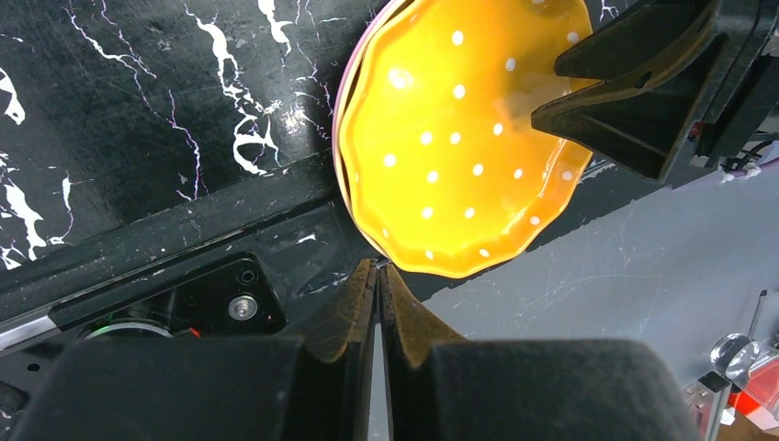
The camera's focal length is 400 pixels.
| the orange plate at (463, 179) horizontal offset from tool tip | right by 2.3 inches |
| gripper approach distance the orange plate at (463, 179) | 4.5 inches |
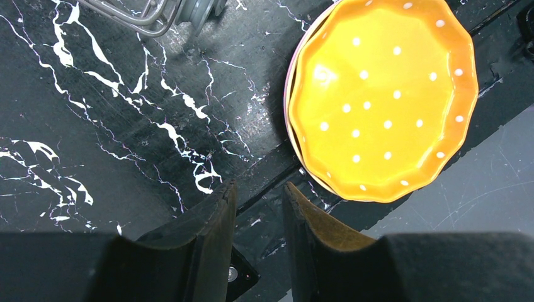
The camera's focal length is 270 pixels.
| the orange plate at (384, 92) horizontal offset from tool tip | right by 4.7 inches |
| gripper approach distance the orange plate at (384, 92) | 5.1 inches |
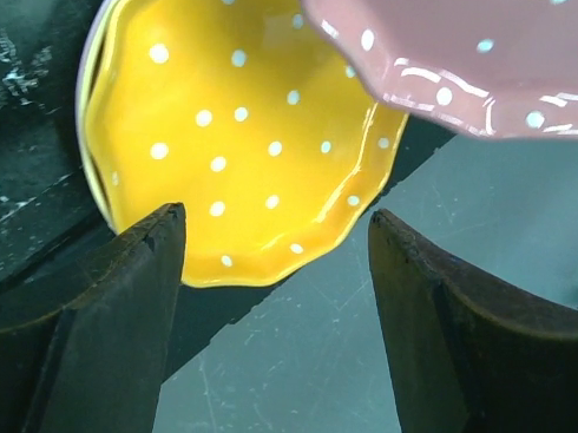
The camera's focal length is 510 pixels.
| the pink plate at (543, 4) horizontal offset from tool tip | right by 3.7 inches |
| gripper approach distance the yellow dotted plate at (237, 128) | 4.0 inches |
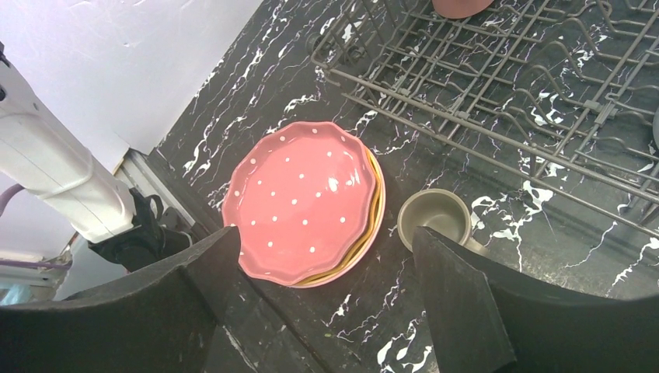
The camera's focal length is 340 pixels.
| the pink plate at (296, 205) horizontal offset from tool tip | left by 1.2 inches |
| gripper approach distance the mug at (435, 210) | 4.9 inches |
